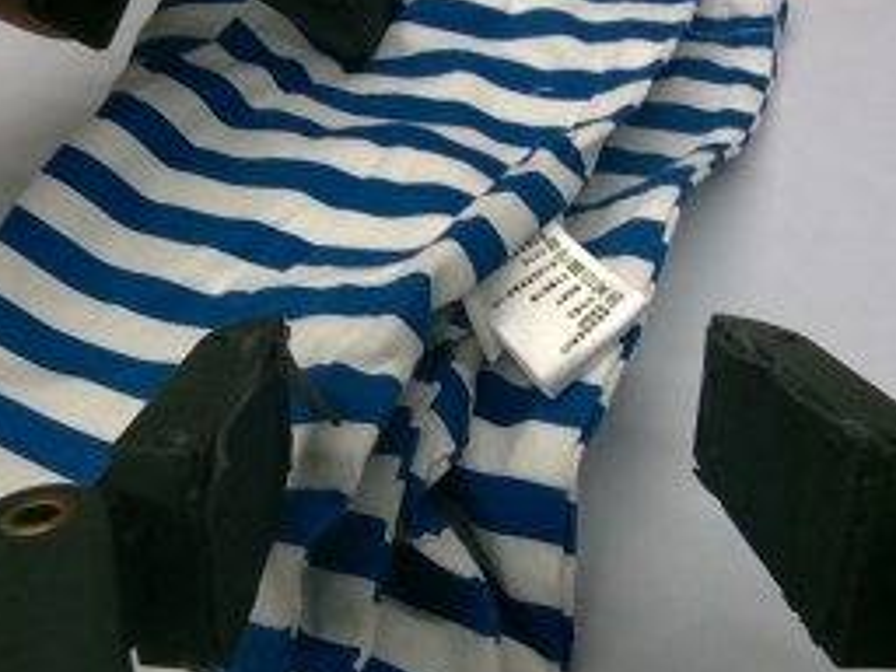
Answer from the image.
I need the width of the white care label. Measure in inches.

0.8

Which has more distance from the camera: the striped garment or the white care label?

striped garment

